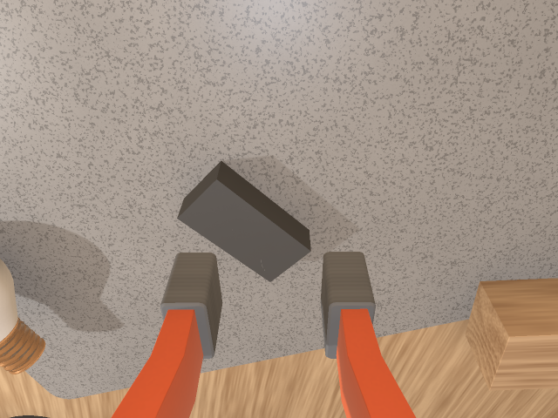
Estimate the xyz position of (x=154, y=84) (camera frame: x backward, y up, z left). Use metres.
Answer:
(-0.197, 0.058, 0.058)

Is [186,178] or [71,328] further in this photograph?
[71,328]

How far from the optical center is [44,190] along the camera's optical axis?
0.755 ft

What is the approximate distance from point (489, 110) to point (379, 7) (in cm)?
7.4

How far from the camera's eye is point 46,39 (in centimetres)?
18.5

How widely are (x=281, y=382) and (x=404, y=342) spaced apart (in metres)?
0.102

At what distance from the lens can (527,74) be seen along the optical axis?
0.192m

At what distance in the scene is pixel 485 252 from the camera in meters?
0.253

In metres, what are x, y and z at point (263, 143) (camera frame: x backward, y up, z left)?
(-0.213, 0.033, 0.008)

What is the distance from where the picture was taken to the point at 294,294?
0.902 ft

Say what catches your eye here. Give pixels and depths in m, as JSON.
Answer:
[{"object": "block", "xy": [245, 223], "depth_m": 0.218}]

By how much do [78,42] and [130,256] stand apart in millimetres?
124

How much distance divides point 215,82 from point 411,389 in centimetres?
28.0

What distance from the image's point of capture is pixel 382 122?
0.206 m

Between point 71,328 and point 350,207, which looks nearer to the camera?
point 350,207

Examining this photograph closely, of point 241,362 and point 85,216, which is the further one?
point 241,362

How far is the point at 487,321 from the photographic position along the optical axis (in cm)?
25.8

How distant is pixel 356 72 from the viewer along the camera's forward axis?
0.193 meters
